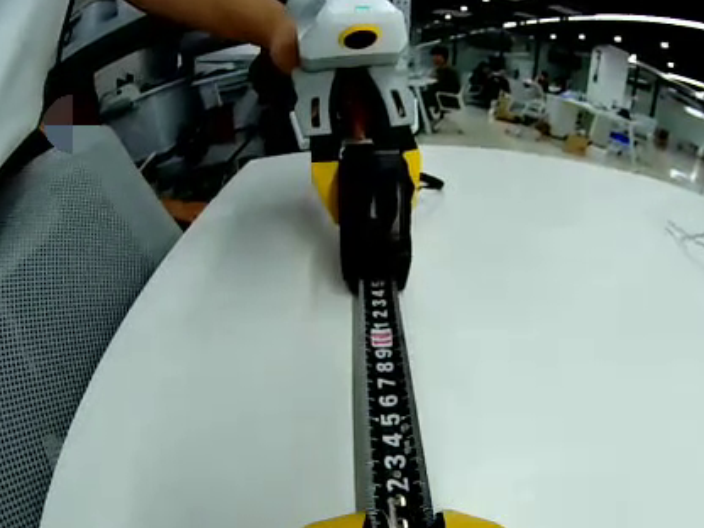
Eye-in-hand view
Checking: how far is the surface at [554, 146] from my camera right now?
approximately 3.44 m
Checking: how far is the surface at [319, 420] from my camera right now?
approximately 0.15 m
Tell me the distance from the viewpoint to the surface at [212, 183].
approximately 1.07 m
